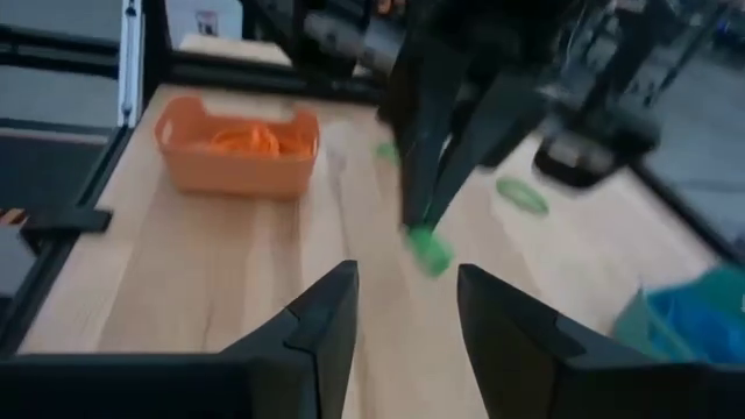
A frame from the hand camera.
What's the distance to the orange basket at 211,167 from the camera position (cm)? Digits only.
35.0

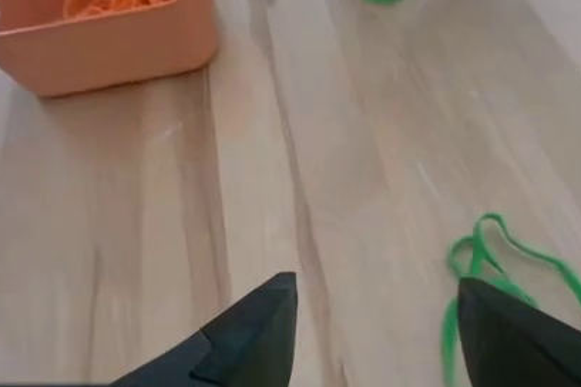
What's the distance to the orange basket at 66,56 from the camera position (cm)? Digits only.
28.2

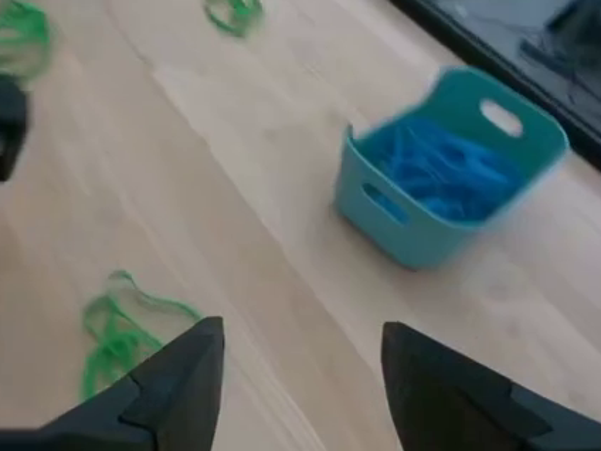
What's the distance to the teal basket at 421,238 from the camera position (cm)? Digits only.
26.8

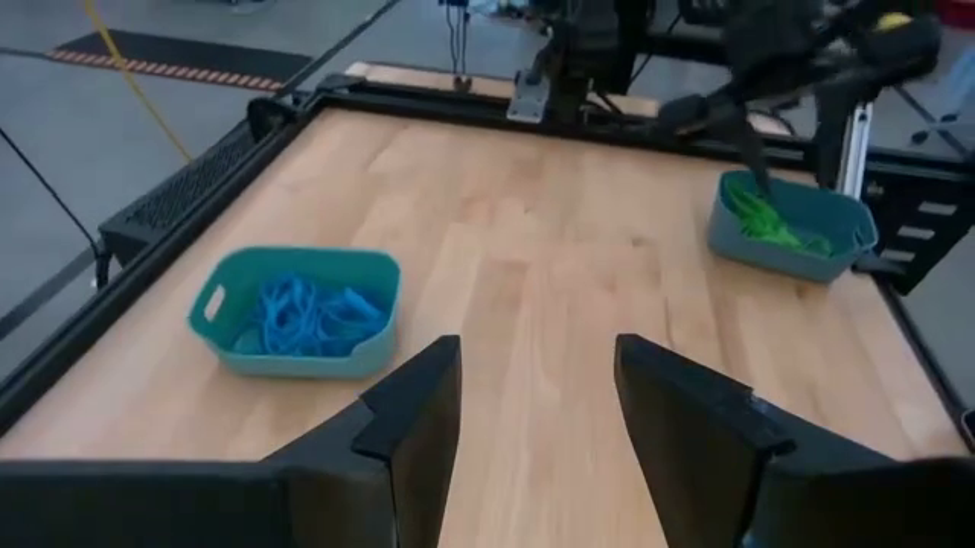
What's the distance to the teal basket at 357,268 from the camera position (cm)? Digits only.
43.3

